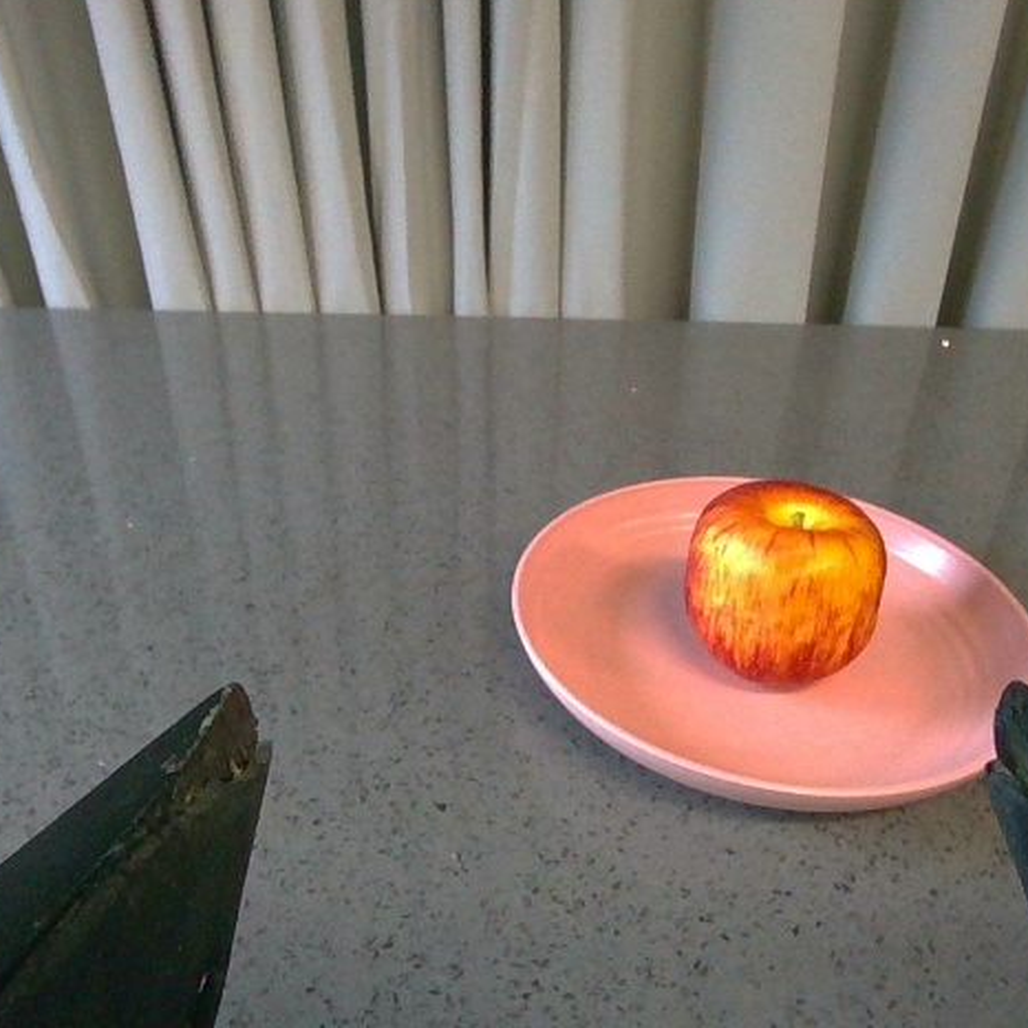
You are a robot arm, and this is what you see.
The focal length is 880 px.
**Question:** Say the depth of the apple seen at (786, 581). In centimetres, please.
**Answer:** Around 29.0 cm

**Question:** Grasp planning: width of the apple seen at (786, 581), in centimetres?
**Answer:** Around 6.8 cm

